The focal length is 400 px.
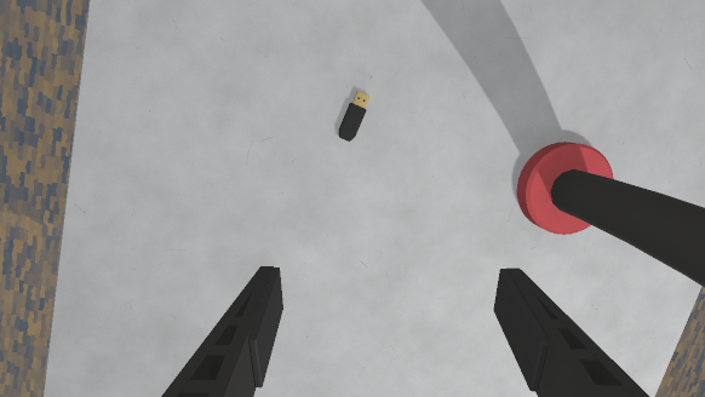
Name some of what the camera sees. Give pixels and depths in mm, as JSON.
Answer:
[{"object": "plug", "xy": [354, 116], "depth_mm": 361}]

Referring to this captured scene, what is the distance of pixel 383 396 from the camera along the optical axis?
440 millimetres

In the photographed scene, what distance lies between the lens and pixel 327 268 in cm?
40.0

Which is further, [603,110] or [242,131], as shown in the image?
[603,110]

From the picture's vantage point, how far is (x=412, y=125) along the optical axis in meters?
0.377

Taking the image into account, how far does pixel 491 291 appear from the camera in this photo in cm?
42.5

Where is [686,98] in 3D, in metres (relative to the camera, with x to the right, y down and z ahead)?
(0.331, -0.099, 0.401)

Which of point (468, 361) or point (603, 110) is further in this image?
point (468, 361)

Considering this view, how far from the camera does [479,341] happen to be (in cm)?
43.8

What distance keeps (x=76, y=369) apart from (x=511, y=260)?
0.446m

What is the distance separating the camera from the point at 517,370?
0.451 m

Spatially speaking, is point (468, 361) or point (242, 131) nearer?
point (242, 131)

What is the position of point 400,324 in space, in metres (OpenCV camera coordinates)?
(0.049, 0.132, 0.423)

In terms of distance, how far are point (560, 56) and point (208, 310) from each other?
0.414 m

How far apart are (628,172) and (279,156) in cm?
35.1

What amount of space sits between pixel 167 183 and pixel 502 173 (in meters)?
0.316

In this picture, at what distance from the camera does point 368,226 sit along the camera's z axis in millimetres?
395

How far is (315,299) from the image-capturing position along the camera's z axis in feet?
1.331
